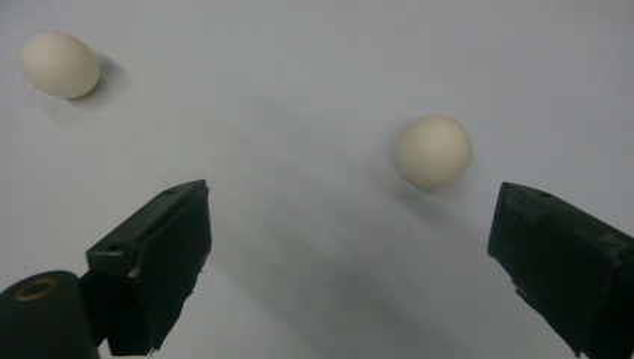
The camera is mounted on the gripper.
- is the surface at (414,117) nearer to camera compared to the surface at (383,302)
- no
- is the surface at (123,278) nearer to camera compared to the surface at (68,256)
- yes
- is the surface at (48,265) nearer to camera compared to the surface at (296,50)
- yes
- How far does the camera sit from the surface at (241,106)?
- 21.8 centimetres
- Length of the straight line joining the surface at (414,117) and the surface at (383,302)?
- 11.8 centimetres
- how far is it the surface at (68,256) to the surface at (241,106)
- 13.2 centimetres
